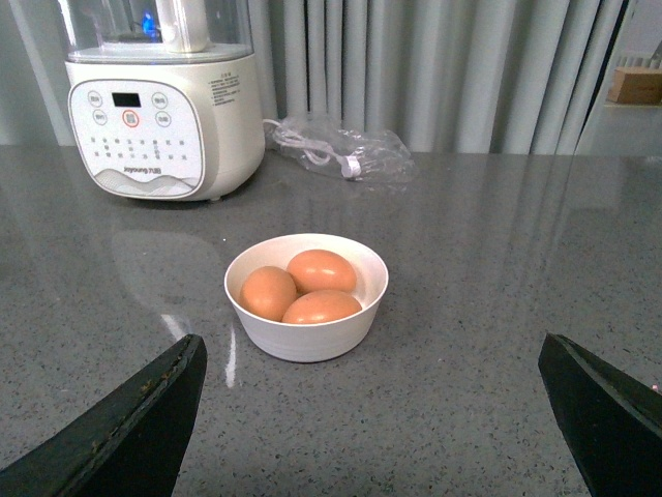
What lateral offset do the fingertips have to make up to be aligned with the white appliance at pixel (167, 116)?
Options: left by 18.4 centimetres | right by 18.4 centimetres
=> left by 18.4 centimetres
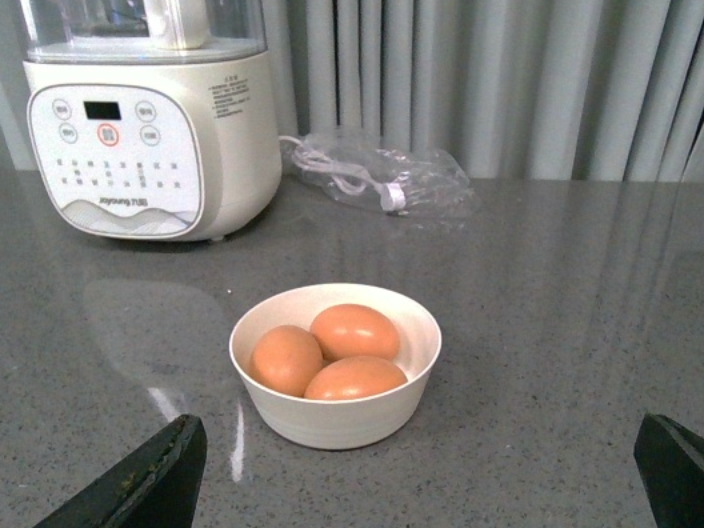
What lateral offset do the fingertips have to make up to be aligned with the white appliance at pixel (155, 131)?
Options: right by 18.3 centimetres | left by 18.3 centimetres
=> left by 18.3 centimetres
